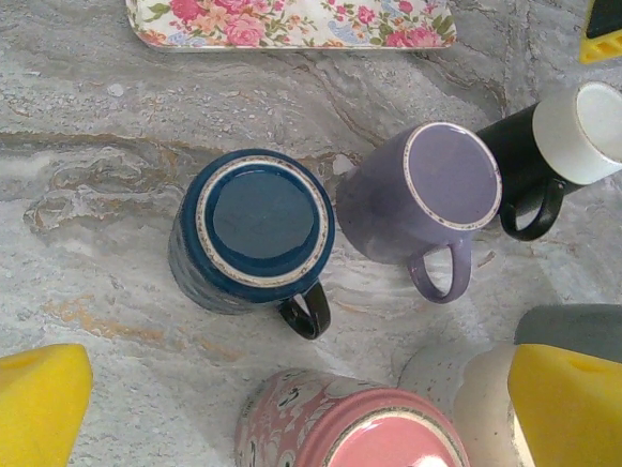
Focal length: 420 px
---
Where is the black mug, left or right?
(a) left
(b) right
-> (b)
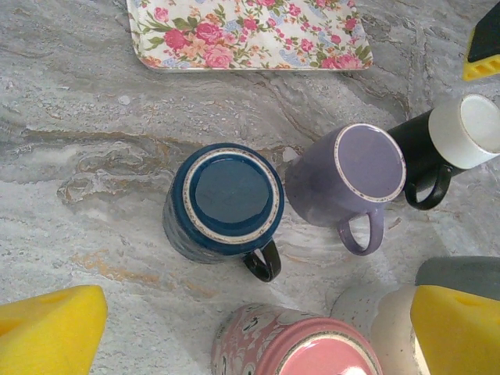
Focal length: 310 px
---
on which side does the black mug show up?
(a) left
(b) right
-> (b)
